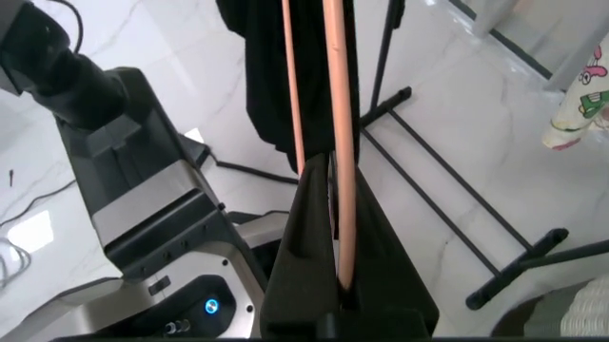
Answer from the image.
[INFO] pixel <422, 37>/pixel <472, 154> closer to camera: Pixel <472, 154>
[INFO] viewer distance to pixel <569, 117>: 18.1 inches
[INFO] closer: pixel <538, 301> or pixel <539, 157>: Pixel <538, 301>
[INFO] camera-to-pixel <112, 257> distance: 15.2 inches
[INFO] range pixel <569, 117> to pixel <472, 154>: 29.2 inches
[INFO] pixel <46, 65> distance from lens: 13.9 inches
